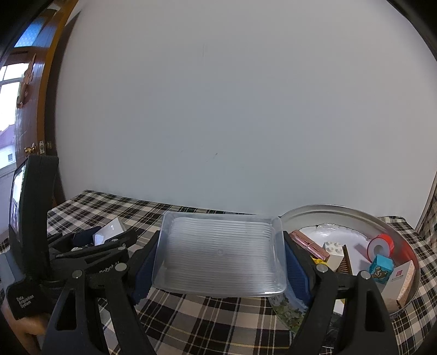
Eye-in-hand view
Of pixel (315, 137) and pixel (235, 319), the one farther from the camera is pixel (315, 137).
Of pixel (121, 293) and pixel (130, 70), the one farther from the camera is pixel (130, 70).
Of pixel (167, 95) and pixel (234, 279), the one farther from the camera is pixel (167, 95).
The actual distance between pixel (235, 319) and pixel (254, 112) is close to 363 mm.
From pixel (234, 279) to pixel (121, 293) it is 59 mm.
